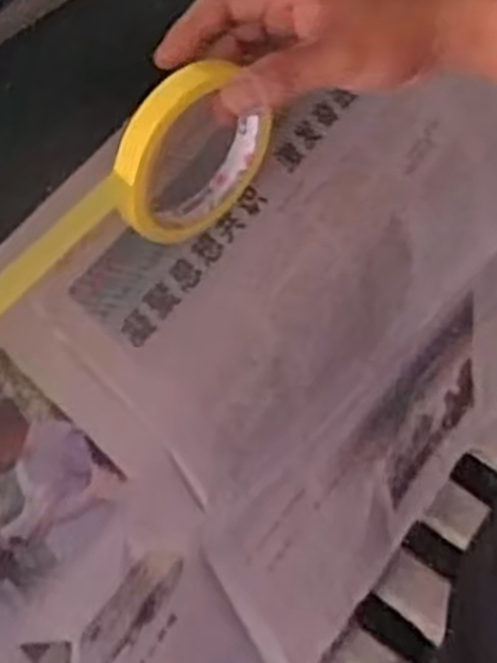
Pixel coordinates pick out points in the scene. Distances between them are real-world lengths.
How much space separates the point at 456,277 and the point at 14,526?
1.154ft

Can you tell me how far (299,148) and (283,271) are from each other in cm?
7.5

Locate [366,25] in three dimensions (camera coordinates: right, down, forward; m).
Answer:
(0.056, -0.144, 0.457)

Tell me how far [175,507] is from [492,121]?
30.4cm

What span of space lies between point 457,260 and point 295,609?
0.945 feet

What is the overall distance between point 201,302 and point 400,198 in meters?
0.148

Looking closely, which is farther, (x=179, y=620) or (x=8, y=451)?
(x=179, y=620)

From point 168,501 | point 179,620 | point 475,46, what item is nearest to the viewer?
point 475,46

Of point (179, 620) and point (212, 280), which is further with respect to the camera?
point (179, 620)

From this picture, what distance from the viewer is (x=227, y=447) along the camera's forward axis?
0.556 m

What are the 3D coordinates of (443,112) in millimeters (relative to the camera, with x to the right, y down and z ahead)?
(120, -134, 605)

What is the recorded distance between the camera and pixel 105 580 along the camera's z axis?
514mm

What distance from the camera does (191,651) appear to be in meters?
0.660

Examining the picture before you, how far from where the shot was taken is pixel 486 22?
464 millimetres

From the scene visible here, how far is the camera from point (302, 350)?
0.571 metres

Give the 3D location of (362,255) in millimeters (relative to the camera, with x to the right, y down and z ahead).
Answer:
(65, -45, 578)

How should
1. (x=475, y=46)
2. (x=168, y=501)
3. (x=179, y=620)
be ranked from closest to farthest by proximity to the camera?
(x=475, y=46)
(x=168, y=501)
(x=179, y=620)

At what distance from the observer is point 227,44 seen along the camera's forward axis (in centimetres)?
48.2

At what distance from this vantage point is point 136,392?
50.3 centimetres

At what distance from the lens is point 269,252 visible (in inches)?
21.56

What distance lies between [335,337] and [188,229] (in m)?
0.131

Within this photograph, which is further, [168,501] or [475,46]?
[168,501]

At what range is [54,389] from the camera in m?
0.485
